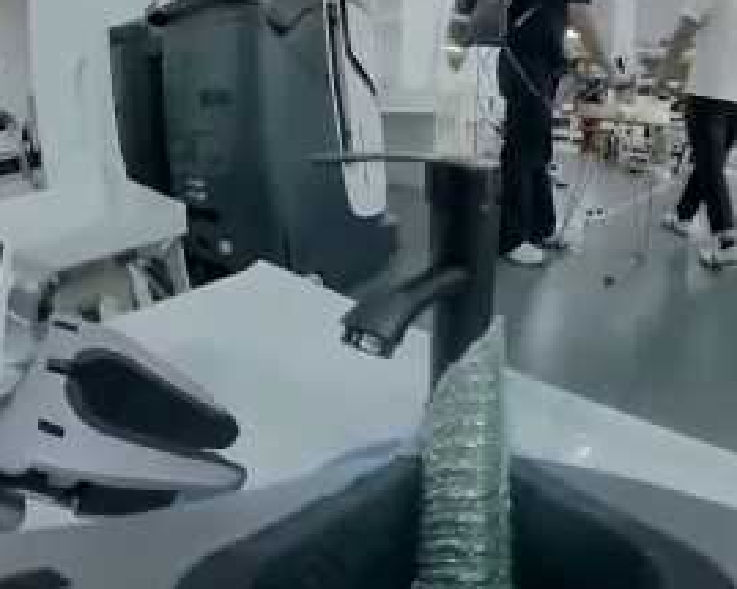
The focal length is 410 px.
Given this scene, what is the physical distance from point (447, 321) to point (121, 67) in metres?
1.724

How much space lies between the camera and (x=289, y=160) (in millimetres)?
1163

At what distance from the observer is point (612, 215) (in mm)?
2179

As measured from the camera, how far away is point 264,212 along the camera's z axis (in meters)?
1.190

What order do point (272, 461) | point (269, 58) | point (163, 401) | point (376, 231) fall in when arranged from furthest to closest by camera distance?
1. point (376, 231)
2. point (269, 58)
3. point (272, 461)
4. point (163, 401)

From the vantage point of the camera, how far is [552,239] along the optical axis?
1759 mm

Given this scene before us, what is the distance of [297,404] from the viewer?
0.325 meters

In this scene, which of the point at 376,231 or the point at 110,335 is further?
the point at 376,231

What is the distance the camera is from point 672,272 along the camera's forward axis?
4.737ft

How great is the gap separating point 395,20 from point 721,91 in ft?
6.714

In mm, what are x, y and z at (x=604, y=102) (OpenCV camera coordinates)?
(878, -741, 1294)

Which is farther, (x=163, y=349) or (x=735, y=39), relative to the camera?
(x=735, y=39)

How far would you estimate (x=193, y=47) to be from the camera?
3.486ft

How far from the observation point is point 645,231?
1909 mm

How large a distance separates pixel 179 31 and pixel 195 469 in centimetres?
133.0

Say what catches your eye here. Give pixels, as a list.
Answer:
- green ribbed scrubber (461, 480)

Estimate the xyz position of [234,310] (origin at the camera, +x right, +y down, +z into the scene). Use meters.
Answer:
(-0.142, 0.018, 0.442)

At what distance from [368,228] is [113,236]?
0.897m
